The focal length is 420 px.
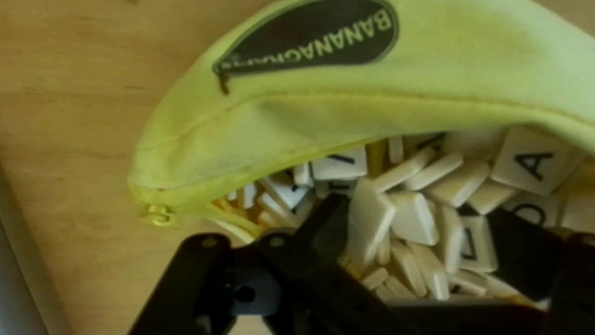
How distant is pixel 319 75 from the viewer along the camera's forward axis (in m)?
0.11

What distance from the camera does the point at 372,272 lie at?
154 mm

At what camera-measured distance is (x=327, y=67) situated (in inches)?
4.36

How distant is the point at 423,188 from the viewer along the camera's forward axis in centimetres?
14.4

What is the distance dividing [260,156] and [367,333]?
0.189 ft

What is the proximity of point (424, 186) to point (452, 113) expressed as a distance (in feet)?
0.15

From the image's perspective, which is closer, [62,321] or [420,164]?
[420,164]

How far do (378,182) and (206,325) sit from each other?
0.07 metres

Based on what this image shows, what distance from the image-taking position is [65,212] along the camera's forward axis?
0.612 ft

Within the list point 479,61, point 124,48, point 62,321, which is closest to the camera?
point 479,61

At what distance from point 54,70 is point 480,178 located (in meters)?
0.16

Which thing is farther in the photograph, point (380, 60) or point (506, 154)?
point (506, 154)

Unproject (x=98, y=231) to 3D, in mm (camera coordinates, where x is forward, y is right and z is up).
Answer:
(188, -86, -28)

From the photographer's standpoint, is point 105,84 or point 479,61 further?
point 105,84

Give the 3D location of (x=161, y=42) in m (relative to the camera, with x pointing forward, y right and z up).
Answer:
(0.153, -0.049, 0.045)

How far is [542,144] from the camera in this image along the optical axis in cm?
13.1

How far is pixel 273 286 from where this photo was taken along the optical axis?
117 millimetres

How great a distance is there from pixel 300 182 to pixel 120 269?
10.2cm

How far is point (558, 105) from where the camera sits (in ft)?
0.32

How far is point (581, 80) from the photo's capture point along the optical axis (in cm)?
10.0

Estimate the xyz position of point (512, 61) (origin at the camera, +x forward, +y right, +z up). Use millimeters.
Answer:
(102, 54, 27)

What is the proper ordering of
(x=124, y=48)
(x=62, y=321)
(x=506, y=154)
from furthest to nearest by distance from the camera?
(x=62, y=321) > (x=124, y=48) > (x=506, y=154)

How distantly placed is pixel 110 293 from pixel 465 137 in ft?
0.56
